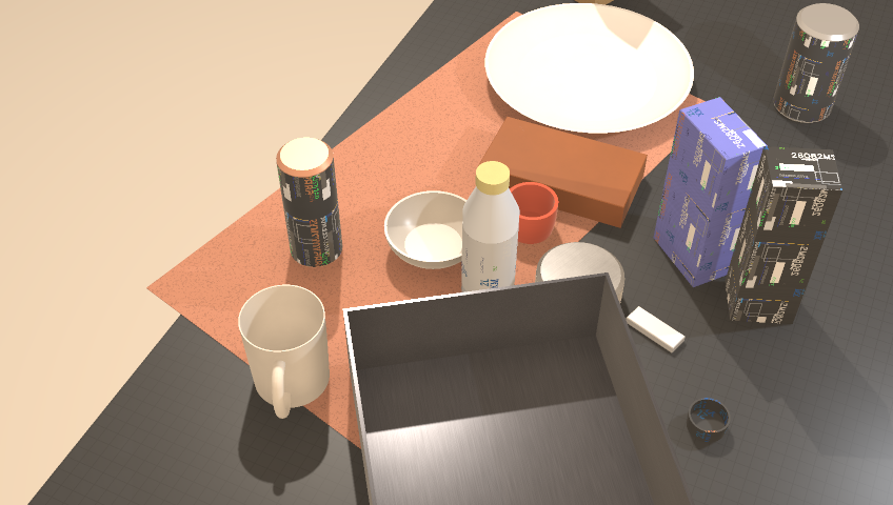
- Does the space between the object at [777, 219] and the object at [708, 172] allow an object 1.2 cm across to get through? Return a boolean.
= false
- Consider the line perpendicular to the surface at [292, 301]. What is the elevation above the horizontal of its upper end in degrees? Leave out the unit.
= 1
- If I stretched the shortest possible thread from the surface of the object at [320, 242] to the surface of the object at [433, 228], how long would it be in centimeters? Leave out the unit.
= 4.3
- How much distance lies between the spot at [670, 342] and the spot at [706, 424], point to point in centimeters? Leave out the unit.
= 9.0
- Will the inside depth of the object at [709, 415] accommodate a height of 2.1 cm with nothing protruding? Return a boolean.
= false
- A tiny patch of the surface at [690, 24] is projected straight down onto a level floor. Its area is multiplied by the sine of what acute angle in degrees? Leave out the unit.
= 90
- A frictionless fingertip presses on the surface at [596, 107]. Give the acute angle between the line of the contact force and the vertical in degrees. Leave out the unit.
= 0
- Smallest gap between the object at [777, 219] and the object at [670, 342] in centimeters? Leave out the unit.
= 5.4
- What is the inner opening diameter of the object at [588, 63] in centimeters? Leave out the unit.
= 23.6
